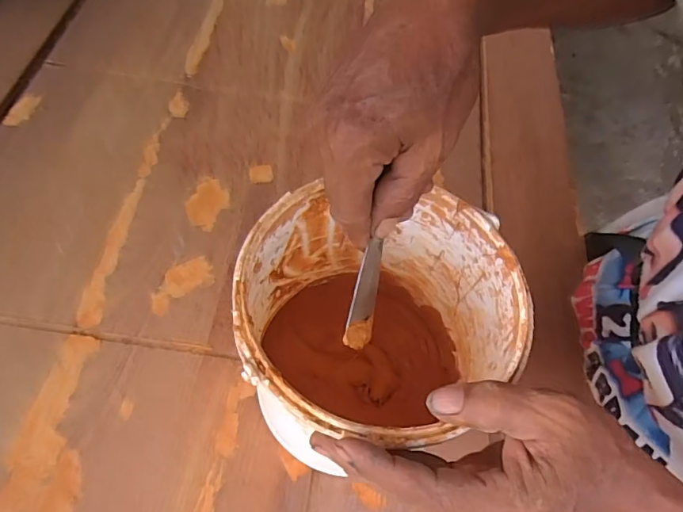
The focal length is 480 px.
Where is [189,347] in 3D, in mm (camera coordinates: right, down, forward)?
(-145, 88, 455)

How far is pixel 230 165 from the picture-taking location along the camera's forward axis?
574mm

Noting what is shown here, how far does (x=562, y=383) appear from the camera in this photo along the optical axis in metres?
0.448

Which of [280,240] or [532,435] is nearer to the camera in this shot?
[532,435]

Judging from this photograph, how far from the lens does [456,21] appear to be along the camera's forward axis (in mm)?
223

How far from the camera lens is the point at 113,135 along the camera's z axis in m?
0.578

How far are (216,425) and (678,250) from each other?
1.250 feet

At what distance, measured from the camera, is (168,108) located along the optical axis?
612 millimetres

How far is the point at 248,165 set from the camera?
576 mm

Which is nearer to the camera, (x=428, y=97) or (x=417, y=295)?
(x=428, y=97)

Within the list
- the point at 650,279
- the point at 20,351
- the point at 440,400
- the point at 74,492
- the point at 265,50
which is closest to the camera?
the point at 440,400

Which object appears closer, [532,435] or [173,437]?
[532,435]

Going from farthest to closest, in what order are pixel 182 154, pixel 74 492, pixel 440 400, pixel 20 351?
1. pixel 182 154
2. pixel 20 351
3. pixel 74 492
4. pixel 440 400

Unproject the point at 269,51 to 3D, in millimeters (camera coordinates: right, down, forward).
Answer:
(-102, -288, 668)

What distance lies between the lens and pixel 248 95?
632 millimetres

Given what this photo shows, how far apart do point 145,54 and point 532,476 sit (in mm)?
676

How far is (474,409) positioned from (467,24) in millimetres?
188

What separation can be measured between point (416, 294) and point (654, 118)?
1.674 m

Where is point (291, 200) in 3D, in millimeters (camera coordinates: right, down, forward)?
(-33, -37, 317)

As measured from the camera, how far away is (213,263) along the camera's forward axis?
19.82 inches

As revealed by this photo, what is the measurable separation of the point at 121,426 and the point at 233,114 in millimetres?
390

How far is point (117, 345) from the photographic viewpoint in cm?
45.3

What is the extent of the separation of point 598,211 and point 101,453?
1643mm
